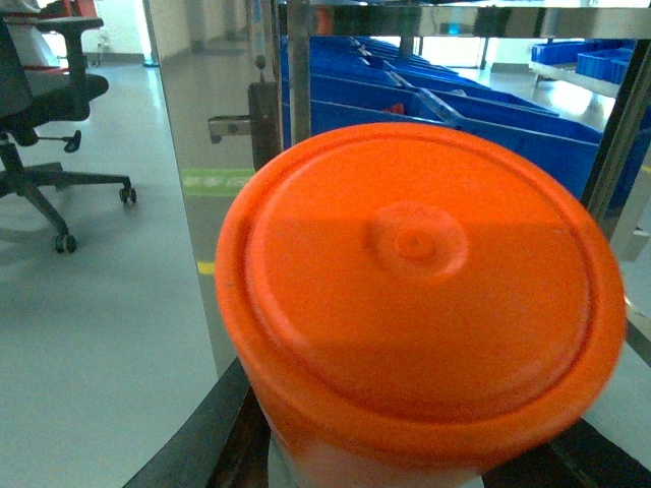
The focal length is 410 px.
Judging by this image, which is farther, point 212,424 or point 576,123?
point 576,123

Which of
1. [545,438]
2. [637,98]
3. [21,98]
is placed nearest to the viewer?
[545,438]

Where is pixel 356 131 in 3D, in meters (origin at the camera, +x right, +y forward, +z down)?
(0.004, 0.064, -0.019)

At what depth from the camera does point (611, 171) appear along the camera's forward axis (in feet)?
2.311

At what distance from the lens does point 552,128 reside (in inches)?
44.20

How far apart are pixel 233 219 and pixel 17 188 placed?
1583mm

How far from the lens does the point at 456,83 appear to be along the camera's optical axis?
1464mm

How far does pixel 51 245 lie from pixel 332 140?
1458mm

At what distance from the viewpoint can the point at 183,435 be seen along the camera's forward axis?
0.218 feet

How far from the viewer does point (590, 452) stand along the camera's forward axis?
2.55 inches

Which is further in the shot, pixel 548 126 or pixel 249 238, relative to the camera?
pixel 548 126

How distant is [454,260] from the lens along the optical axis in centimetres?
6.0

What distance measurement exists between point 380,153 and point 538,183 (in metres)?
0.025

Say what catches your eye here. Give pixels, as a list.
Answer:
- orange round lid (417, 295)
- office chair (46, 113)

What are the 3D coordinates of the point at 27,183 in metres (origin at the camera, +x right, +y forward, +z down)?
(-0.954, 1.275, -0.216)

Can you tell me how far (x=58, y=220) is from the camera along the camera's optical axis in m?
1.199

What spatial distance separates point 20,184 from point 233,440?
1.559 meters

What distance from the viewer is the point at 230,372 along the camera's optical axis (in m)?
0.077
